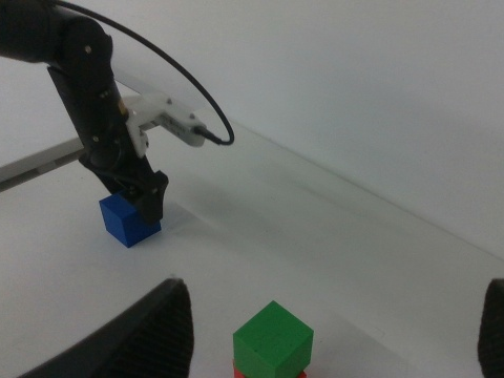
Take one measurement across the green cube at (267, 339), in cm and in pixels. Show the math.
Real span ≈ 6.7 cm
Edges: (233, 339), (312, 339)
Span in the image = 312 − 233 = 79 px
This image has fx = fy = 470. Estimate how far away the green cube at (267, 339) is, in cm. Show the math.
Distance from the camera = focal length × real span / span in the image = 470 × 6.7 / 79 = 39.9 cm
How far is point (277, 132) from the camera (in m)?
0.811
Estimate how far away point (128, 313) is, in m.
0.095
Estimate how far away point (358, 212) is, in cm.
68.1
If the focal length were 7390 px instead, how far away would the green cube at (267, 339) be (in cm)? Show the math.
Distance from the camera = focal length × real span / span in the image = 7390 × 6.7 / 79 = 626.7 cm
